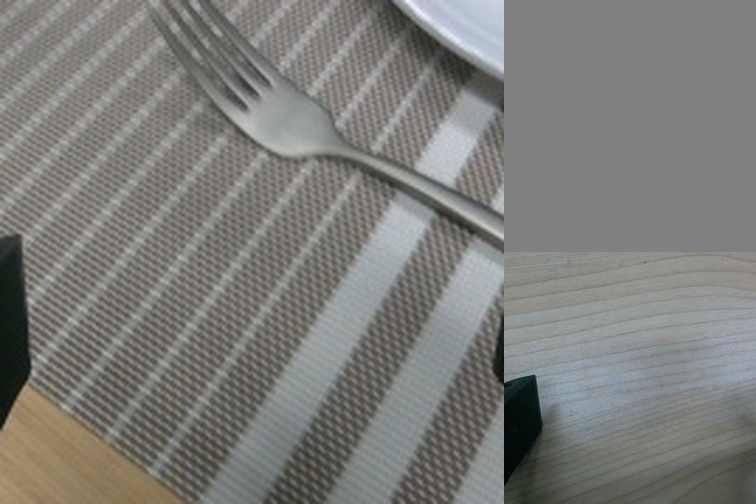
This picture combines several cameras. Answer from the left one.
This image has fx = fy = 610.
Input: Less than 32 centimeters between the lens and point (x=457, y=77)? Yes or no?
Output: yes
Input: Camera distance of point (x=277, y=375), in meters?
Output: It's about 0.148 meters away.
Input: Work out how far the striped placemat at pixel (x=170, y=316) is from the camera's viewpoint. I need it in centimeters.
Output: Somewhere near 15.4 centimeters.
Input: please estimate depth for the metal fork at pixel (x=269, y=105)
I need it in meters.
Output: 0.180 meters or so.
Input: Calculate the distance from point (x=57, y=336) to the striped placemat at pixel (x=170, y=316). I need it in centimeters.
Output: ~2.9 centimeters
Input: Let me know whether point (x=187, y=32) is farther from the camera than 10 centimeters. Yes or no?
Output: yes
